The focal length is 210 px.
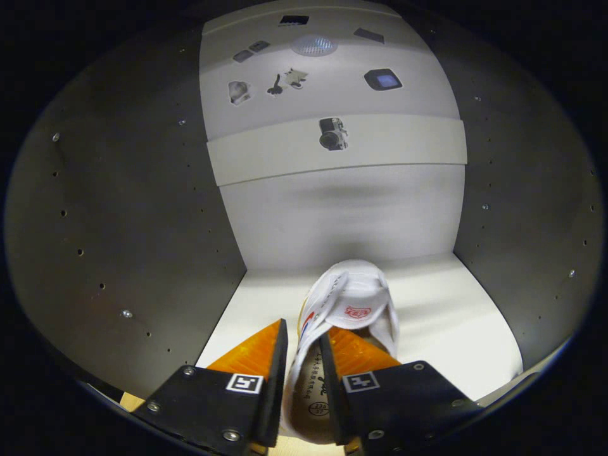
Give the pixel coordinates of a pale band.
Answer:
(399,142)

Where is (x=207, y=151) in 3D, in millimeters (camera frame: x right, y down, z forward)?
(-133, -124, 248)

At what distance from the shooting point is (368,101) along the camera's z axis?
0.208 meters

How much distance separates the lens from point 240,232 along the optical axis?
304 mm

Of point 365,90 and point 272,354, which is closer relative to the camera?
point 272,354

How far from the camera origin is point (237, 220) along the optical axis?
296 mm

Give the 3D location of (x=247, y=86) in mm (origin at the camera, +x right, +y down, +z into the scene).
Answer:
(-76, -223, 212)

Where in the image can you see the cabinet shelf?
(450,316)

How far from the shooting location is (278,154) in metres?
0.252

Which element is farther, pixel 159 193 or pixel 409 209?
pixel 409 209

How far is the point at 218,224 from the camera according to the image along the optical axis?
26.6 centimetres

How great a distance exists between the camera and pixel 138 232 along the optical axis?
13.5 cm

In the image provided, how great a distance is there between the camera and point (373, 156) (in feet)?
0.786

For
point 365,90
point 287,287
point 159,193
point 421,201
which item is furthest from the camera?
point 287,287

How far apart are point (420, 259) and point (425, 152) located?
0.190 metres

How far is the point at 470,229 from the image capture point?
232 millimetres

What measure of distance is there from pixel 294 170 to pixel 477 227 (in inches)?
10.51

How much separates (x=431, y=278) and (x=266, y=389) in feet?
0.911

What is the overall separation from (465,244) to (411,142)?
7.46 inches
